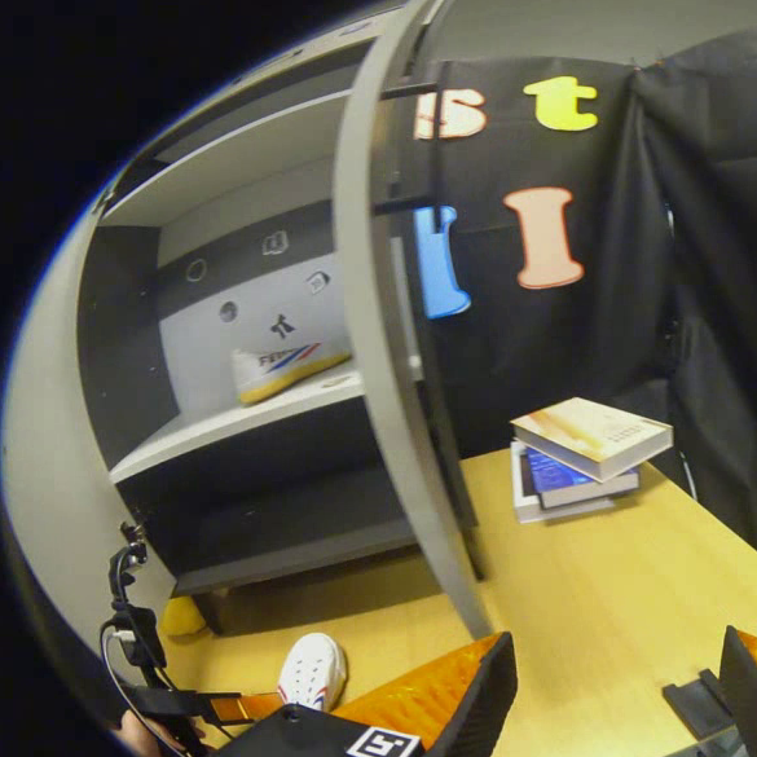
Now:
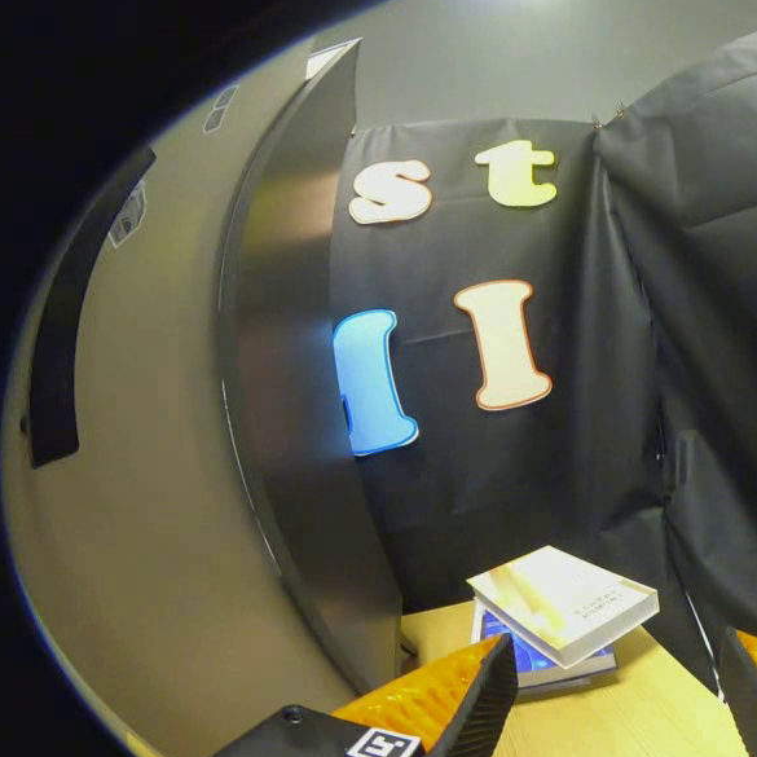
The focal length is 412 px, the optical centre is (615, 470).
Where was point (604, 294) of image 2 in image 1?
[633, 204]
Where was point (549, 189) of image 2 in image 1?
[590, 118]
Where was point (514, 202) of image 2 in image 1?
[559, 126]
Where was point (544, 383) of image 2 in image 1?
[576, 270]
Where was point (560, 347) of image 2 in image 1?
[592, 243]
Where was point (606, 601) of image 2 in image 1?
[632, 431]
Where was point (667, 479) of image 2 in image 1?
[673, 355]
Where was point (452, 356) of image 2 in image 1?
[500, 244]
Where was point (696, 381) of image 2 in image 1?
[707, 280]
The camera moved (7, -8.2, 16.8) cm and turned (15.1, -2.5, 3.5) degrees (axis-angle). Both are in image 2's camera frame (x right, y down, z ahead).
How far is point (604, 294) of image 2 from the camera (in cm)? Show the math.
In image 1: (633, 204)
Lens distortion: too large to triangulate
Depth by eye ≈ 84.6 cm
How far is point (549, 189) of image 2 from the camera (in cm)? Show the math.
In image 1: (590, 118)
Lens distortion: too large to triangulate
Depth by eye ≈ 77.0 cm
